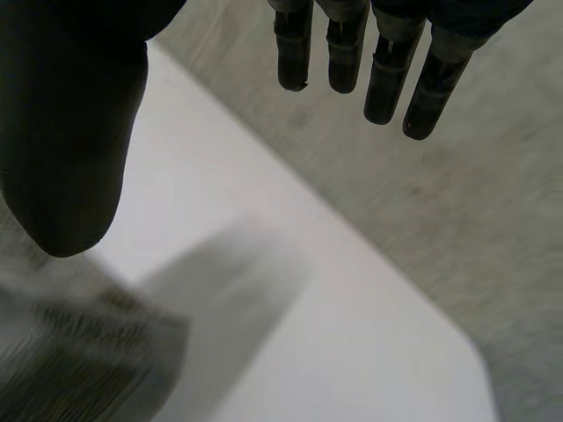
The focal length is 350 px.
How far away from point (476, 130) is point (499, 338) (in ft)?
1.000

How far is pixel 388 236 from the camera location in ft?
1.728

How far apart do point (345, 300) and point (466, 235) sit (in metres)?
0.225

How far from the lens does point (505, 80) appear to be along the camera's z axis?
41.8 centimetres

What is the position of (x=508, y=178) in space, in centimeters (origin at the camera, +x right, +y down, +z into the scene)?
(29.8, -3.8, 44.4)

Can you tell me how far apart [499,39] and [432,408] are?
1.380ft

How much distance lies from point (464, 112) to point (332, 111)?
0.572ft

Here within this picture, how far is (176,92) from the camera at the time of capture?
0.505m

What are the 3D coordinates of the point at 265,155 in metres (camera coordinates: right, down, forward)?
(-0.020, -0.082, 0.539)

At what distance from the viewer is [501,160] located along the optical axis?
44.2 cm

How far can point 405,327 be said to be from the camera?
416mm

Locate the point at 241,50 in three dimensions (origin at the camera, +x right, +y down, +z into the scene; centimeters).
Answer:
(-5.8, -24.6, 53.9)

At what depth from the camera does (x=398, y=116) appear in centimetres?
47.6

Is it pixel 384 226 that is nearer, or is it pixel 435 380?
pixel 435 380

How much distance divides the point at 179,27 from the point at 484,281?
0.613 meters

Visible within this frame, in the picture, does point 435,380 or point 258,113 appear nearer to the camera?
point 435,380

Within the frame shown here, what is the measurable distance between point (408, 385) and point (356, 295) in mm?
103

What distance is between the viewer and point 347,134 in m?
0.510

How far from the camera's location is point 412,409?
31.6cm

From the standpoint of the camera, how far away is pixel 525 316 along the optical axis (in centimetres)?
47.9
